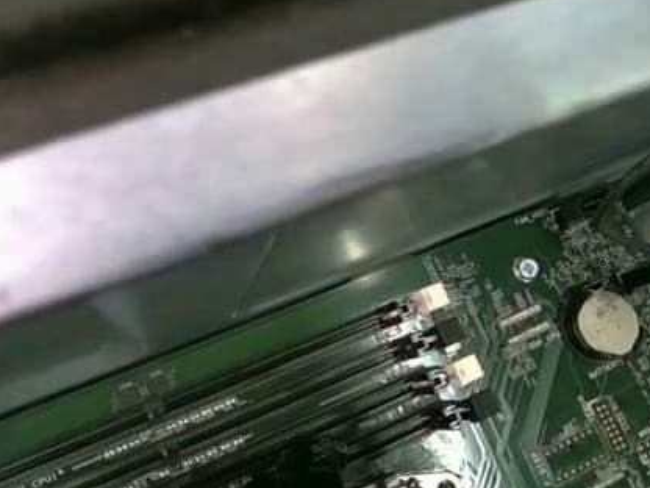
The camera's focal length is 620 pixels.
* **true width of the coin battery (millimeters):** 23
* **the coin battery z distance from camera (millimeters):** 185
